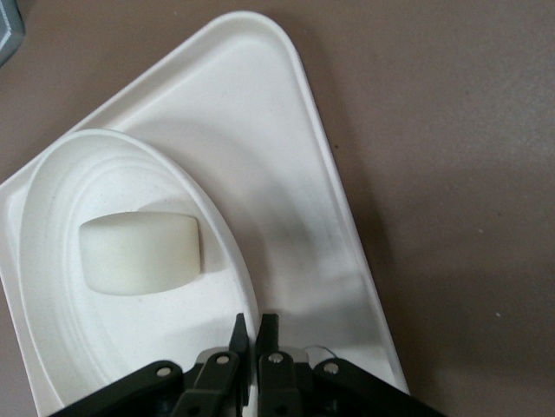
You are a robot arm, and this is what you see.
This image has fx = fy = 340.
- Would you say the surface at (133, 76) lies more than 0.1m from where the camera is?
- yes
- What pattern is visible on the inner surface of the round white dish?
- Faint concentric rings
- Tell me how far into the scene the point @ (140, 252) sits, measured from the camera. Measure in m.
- 0.16m
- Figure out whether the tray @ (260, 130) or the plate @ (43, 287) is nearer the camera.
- the tray
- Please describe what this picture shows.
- A black gripper is positioned at the edge of a round white dish that holds a pale, rounded block and rests on a white tray on a brown surface.
